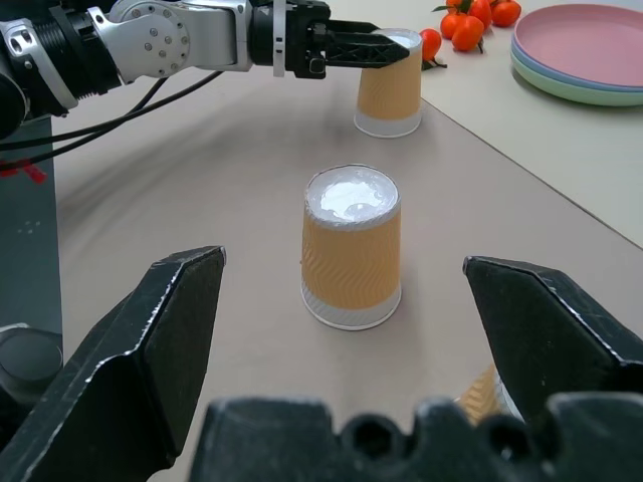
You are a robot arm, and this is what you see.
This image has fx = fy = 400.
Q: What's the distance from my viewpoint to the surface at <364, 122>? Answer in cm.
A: About 40.1 cm.
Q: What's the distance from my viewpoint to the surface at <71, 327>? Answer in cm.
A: About 26.8 cm.
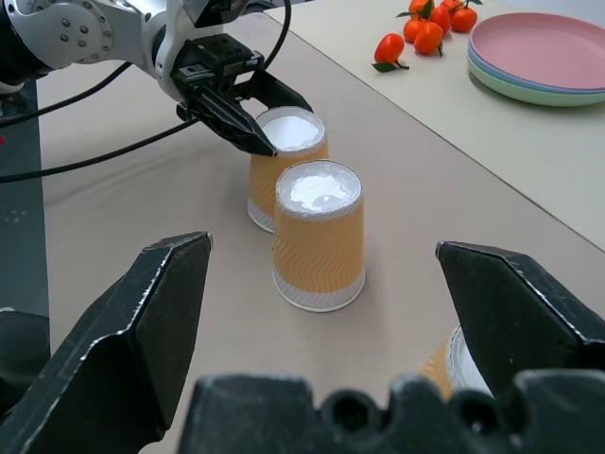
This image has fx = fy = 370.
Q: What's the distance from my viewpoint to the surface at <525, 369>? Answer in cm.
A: About 6.8 cm.
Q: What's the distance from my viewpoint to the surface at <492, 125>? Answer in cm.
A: About 42.0 cm.
